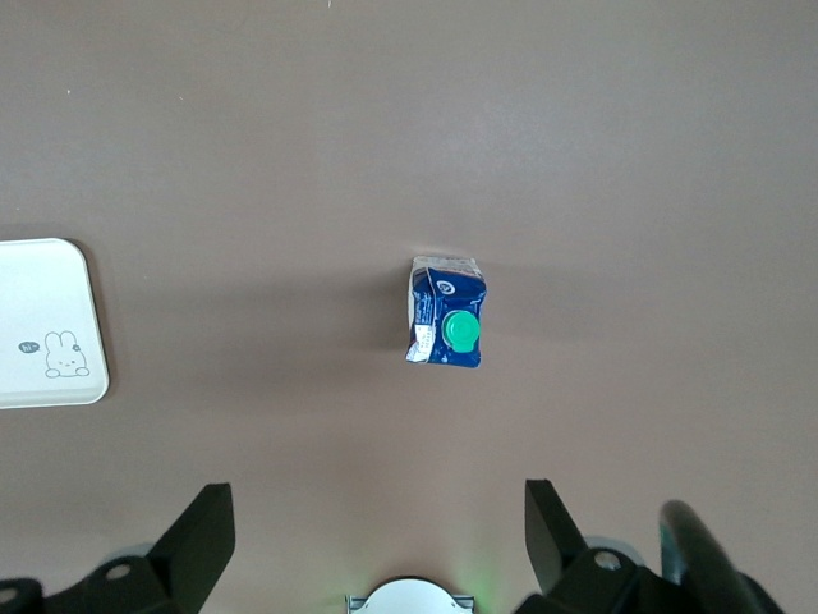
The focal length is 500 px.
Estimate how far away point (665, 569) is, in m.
0.127
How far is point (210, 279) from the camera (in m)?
0.625
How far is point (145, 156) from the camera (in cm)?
59.4
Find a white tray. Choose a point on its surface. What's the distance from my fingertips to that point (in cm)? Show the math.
Where the fingertips would meet: pixel (379, 489), depth ≈ 16.4 cm
White tray: pixel (53, 358), depth ≈ 64.5 cm
Forward = object depth - fingertip depth = 64.5 - 16.4 = 48.1 cm
Right of the fingertips ≈ -46.2 cm
Down from the fingertips ≈ 0.6 cm
Total distance = √(forward² + right² + down²) = √(48.1² + (-46.2)² + 0.6²) = 66.7 cm
